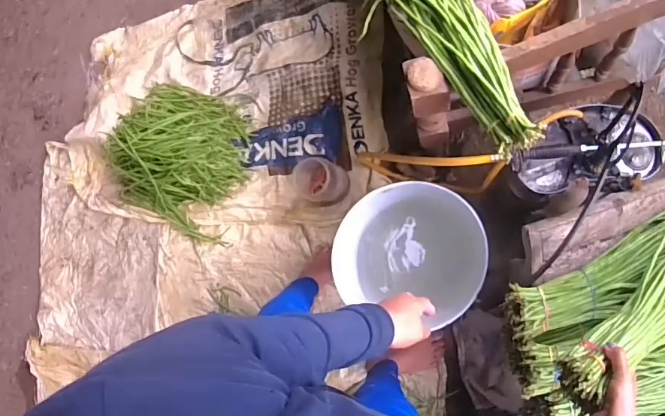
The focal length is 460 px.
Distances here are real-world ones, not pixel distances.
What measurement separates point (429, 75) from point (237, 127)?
80.5 cm

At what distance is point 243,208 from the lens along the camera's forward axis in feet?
4.59

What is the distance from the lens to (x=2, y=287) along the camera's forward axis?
5.344 ft

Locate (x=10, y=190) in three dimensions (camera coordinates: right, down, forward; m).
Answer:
(-1.385, -0.040, 1.645)

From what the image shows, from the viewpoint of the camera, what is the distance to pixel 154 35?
5.187 feet

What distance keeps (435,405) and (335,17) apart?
1217 millimetres

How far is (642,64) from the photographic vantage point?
2.608ft

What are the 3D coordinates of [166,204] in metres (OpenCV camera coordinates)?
(-0.517, -0.003, 1.385)

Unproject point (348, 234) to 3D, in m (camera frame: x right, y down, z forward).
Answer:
(0.035, 0.058, 1.025)

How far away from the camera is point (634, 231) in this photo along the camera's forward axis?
750 millimetres

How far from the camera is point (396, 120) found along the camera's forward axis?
1358 millimetres

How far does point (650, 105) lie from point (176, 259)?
5.247 ft

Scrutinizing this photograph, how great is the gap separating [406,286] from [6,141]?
69.77 inches

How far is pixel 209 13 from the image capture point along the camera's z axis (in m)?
1.51

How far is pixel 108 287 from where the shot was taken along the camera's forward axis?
1503 mm

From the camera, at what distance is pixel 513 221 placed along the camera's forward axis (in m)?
1.03

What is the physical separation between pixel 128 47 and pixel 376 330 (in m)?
1.53
